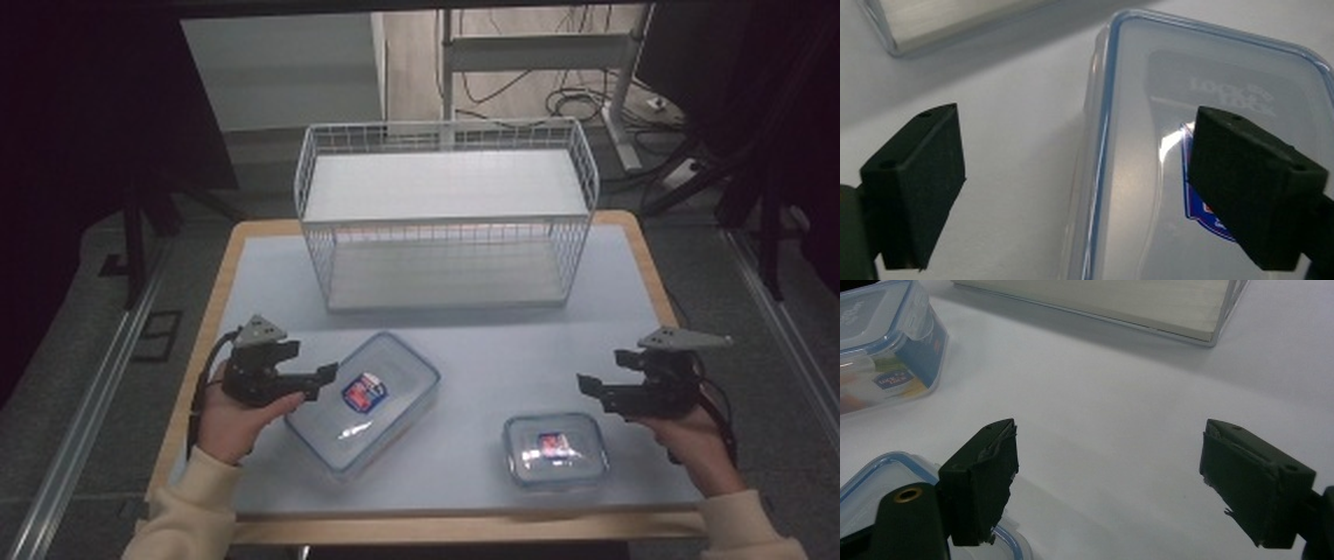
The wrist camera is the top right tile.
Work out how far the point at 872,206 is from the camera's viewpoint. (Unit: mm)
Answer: Estimated at 69 millimetres.
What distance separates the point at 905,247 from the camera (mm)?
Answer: 72 millimetres or so.
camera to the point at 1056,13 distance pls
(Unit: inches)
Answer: I'd estimate 10.8 inches.
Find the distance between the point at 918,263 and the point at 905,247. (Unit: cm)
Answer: Just about 0.5 centimetres.
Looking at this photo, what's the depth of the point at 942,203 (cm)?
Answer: Its depth is about 8.6 centimetres.
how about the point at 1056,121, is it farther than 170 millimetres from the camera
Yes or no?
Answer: yes
